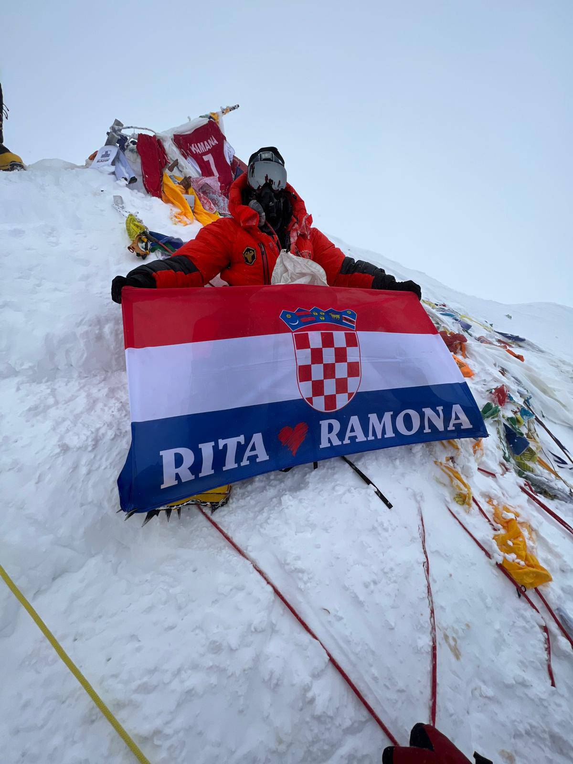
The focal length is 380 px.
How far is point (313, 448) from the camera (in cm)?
153.0
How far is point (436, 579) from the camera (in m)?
1.359
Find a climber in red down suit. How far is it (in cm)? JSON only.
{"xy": [258, 242], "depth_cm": 195.2}
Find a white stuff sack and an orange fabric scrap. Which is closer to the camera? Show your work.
White stuff sack: at (297, 270), depth ≈ 191.5 cm
Orange fabric scrap: at (517, 550), depth ≈ 149.6 cm
Depths: 149.6 < 191.5
Closer to the camera: orange fabric scrap
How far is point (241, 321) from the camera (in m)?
1.577
